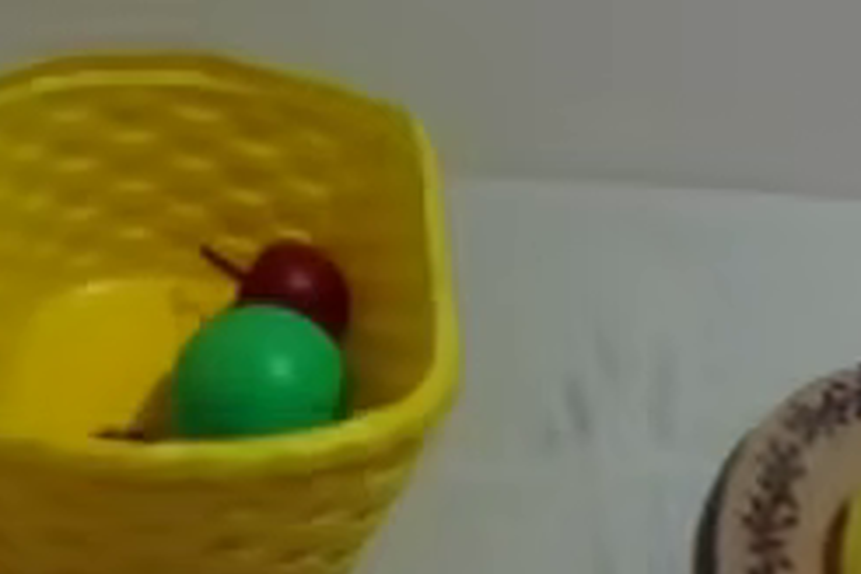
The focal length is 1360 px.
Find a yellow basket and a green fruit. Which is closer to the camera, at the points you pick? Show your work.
Yellow basket: pixel (120, 159), depth ≈ 57.8 cm
Green fruit: pixel (260, 372), depth ≈ 49.2 cm
Comparison: 49.2 < 57.8
Answer: green fruit
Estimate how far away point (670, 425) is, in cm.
56.8
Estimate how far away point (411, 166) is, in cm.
51.7
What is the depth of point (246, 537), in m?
0.422
